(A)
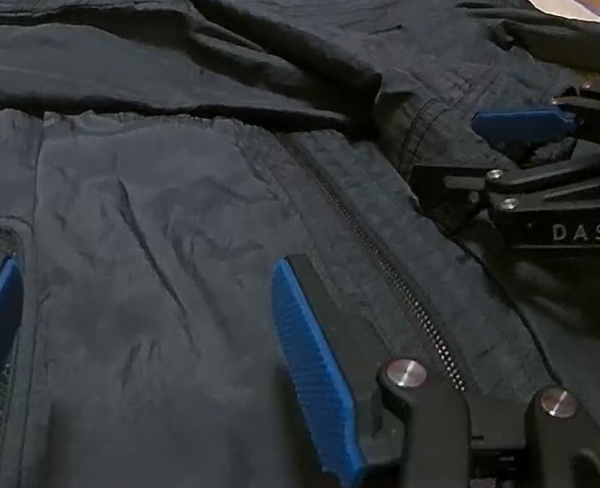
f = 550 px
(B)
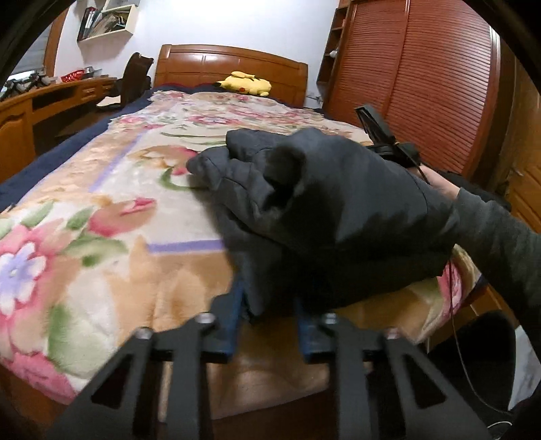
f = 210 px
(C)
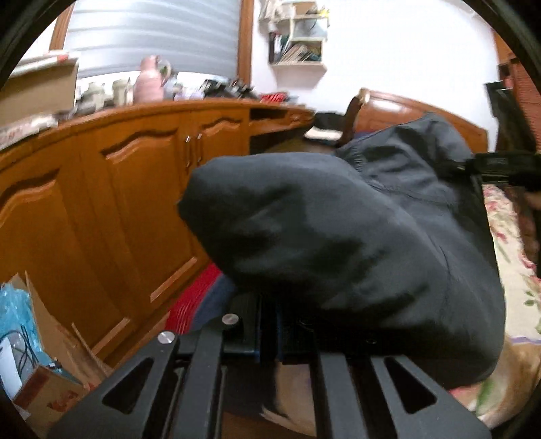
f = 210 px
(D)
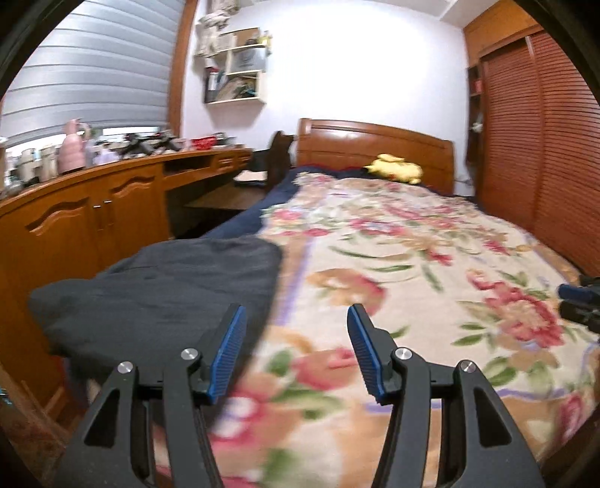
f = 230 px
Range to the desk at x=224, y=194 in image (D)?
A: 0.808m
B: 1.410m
B

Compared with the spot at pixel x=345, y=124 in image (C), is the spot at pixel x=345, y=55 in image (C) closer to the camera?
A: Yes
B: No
B

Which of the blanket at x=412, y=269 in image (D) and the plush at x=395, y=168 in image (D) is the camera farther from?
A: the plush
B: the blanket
A

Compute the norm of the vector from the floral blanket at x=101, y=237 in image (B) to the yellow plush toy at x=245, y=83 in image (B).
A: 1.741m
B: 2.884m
A

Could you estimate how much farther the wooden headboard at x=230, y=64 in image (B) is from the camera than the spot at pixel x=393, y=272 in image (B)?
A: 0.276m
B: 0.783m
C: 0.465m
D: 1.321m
D

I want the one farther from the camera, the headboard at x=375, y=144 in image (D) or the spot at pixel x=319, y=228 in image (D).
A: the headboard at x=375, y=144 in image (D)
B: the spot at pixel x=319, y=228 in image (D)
A

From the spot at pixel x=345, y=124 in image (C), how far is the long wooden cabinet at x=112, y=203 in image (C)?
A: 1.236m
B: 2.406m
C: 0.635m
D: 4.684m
A

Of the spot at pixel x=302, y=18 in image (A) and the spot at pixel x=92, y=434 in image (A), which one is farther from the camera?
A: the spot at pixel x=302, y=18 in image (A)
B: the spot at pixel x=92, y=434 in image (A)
A

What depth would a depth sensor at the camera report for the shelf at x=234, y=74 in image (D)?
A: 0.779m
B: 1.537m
B

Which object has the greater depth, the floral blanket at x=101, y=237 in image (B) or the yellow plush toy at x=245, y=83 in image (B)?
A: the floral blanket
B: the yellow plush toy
B

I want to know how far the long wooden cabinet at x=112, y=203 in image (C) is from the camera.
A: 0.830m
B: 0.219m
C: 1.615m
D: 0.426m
D

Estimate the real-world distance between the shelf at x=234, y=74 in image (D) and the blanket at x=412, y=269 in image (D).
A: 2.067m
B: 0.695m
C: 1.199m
A

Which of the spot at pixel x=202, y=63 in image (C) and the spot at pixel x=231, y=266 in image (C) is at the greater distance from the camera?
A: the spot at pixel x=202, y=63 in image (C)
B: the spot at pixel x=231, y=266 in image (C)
A

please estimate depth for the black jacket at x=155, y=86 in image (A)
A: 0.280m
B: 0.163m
A

